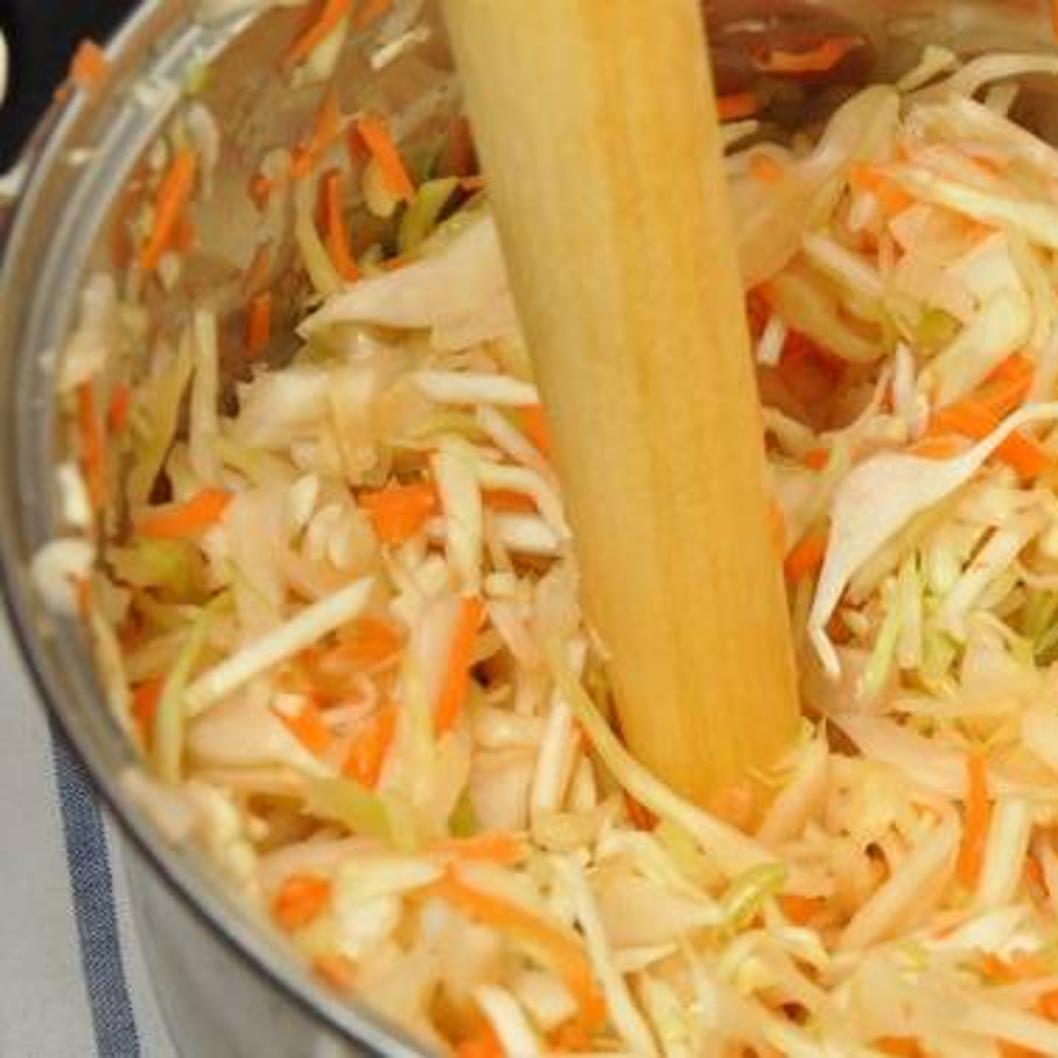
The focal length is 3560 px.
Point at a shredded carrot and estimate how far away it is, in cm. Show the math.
Position in the image: (533, 939)
Edges: (449, 874), (605, 1009)
Size in the image = sqrt((605 - 449)**2 + (1009 - 874)**2) = 206 px
Actual size ~ 3.0 cm
Depth = focal length * actual size / size in the image = 3560 * 3.0 / 206 = 51.8 cm
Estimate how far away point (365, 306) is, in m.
0.586
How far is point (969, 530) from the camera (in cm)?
58.6
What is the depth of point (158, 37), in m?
0.526
